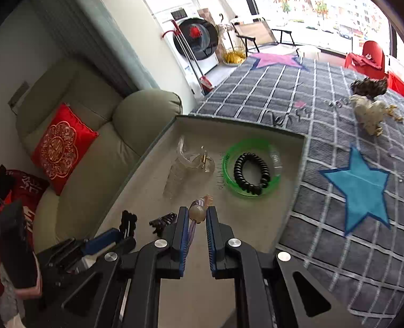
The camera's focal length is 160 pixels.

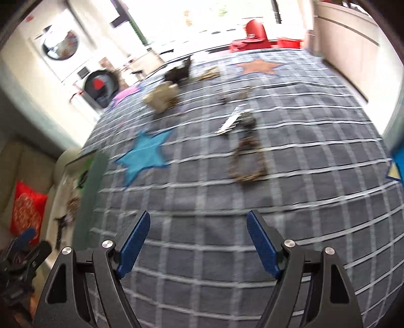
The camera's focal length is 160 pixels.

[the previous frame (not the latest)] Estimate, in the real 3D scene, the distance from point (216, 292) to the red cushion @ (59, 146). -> 918 mm
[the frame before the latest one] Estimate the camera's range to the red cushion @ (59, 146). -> 606 mm
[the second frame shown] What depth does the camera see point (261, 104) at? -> 227 mm
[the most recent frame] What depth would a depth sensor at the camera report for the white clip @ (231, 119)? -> 224 mm
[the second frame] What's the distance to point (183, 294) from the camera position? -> 130 mm
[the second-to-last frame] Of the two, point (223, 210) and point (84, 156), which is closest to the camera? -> point (223, 210)
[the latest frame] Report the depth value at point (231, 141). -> 210 mm
